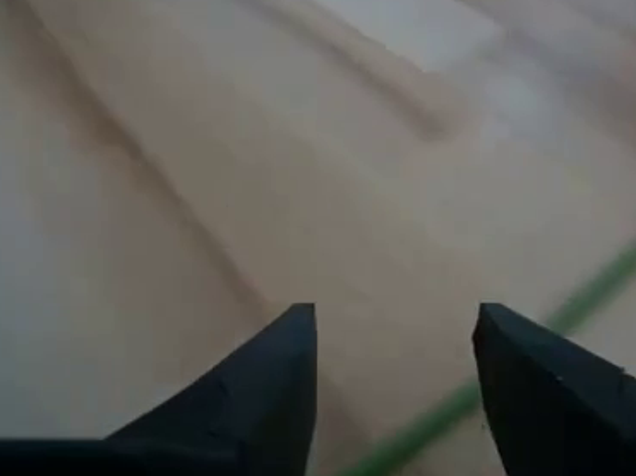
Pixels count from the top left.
Of pixel 614,45 and pixel 90,262, which lies nearer to the camera? Answer: pixel 90,262
Given pixel 40,416 and pixel 318,249, return the one farther from the camera. Answer: pixel 318,249
Tell me the distance from the camera to pixel 619,216. (in centimetres) Answer: 15.1
Estimate how far from the lens pixel 486,249 is. (in centimetres) Answer: 14.8
